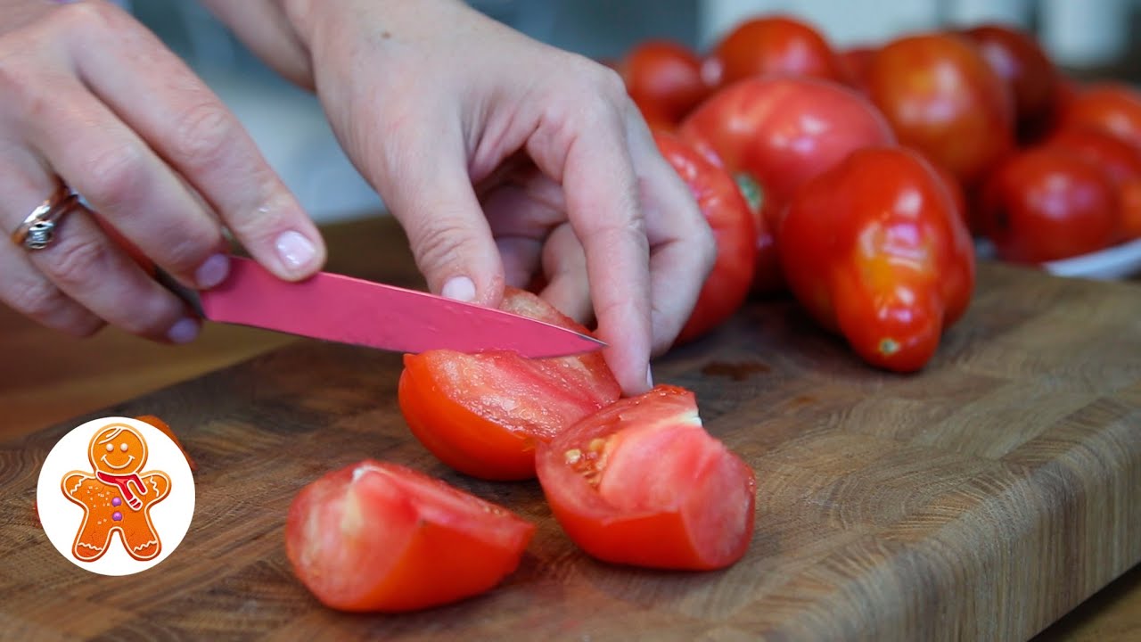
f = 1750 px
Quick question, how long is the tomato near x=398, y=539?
0.050 m.

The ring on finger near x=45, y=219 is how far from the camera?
0.440 m.

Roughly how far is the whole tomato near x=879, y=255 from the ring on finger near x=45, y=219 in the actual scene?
0.236 m.

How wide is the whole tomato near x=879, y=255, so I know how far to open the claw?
0.066 m.

